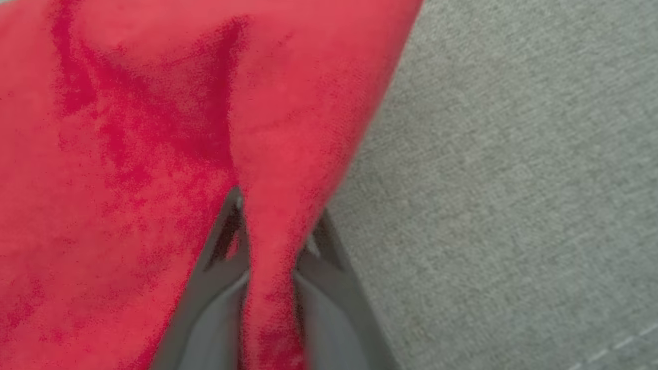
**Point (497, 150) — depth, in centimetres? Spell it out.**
thirteen centimetres

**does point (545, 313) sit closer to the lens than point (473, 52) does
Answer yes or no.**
yes

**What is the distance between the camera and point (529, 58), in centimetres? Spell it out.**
fourteen centimetres

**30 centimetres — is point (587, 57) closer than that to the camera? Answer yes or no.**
yes

